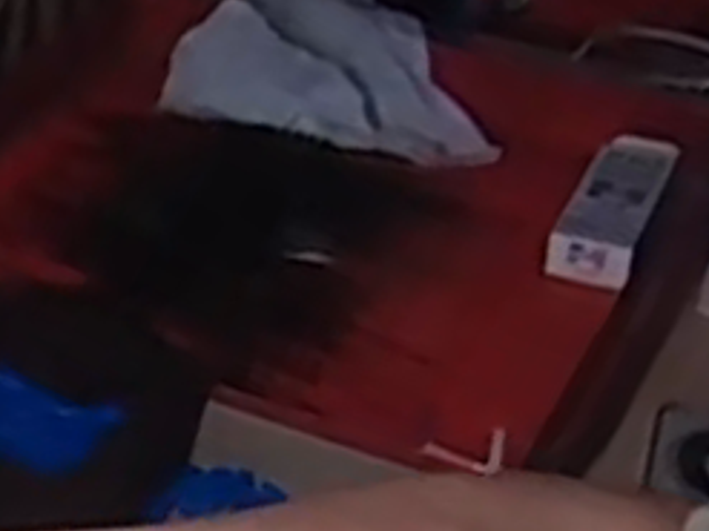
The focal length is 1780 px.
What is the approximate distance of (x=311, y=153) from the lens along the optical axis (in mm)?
950

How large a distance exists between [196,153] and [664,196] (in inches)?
9.53

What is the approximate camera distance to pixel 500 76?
1.040 meters

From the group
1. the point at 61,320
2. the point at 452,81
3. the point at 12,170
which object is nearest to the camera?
the point at 61,320

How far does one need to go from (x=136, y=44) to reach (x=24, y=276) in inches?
9.32

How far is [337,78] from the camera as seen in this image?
940 mm

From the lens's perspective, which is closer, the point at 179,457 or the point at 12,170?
the point at 179,457

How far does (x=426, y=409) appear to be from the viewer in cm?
77.5

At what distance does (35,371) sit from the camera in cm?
73.9

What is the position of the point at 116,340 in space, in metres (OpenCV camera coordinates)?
(-0.103, 0.032, 0.769)

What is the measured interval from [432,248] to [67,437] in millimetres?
256

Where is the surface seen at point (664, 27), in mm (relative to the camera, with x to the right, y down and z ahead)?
(193, -149, 1152)

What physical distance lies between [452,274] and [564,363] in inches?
2.68

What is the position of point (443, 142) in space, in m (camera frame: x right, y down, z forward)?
(0.046, -0.065, 0.952)

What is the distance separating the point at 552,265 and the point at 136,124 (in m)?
0.240

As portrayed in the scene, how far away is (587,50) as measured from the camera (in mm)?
1106

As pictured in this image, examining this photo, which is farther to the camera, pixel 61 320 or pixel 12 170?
pixel 12 170

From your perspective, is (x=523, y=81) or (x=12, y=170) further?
(x=523, y=81)

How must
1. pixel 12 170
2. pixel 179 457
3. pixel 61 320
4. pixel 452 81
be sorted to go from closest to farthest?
pixel 179 457 < pixel 61 320 < pixel 12 170 < pixel 452 81

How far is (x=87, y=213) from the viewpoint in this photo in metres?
0.876

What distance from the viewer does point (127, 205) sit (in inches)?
35.27

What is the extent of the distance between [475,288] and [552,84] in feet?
0.752

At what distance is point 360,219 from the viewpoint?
0.900 m
